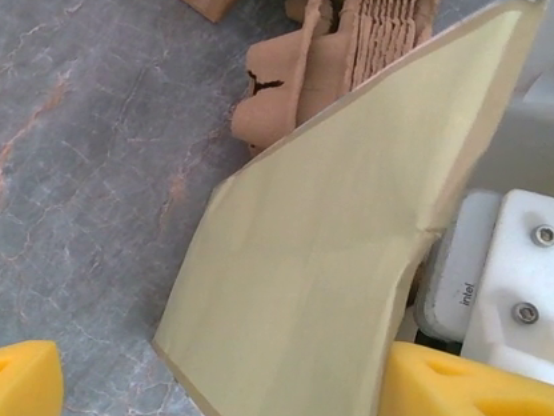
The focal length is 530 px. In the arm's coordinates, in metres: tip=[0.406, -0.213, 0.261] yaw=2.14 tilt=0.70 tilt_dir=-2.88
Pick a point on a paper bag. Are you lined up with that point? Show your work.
Paper bag: pixel (282, 316)
Where the gripper would land if lowered vertically: (126, 307)
Gap right in the picture ≈ 0.026 m
Gap up in the picture ≈ 0.006 m
Picture right, in the arm's axes = (cos(yaw), sin(yaw)) = (cos(2.14), sin(2.14)) = (-0.539, 0.842)
Picture up, in the arm's axes = (-sin(yaw), cos(yaw)) = (-0.842, -0.539)
Move = gap right × picture right + gap up × picture up = 0.026 × (-0.539, 0.842) + 0.006 × (-0.842, -0.539) = (-0.019, 0.019) m
Target = tip + move = (0.406, -0.213) + (-0.019, 0.019) = (0.387, -0.194) m
Length of the move = √((-0.019)² + 0.019²) = 0.027 m
Lined up (within 0.02 m)? 0.027 ≥ 0.02, so no
